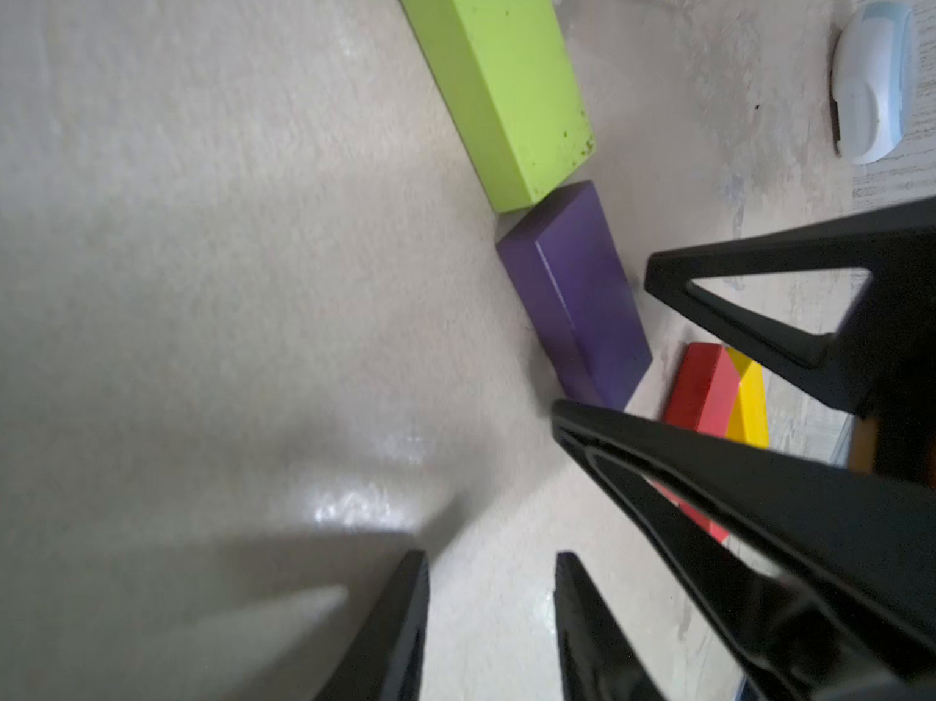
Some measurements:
Can you tell which is nearer the fingertips, the lime green block near 489,30 or the purple block near 558,253?
Answer:
That's the purple block.
